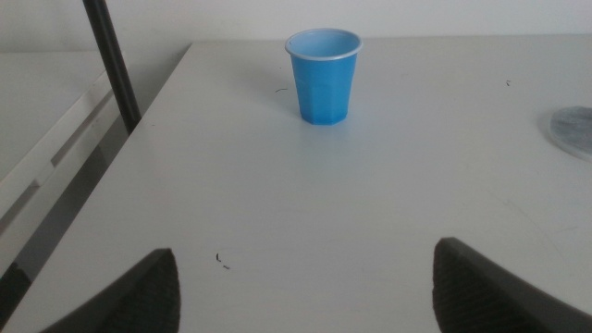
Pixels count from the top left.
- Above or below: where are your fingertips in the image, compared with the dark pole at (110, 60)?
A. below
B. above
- A. below
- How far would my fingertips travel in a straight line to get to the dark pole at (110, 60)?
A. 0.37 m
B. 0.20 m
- A. 0.37 m
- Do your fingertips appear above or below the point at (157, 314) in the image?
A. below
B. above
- B. above
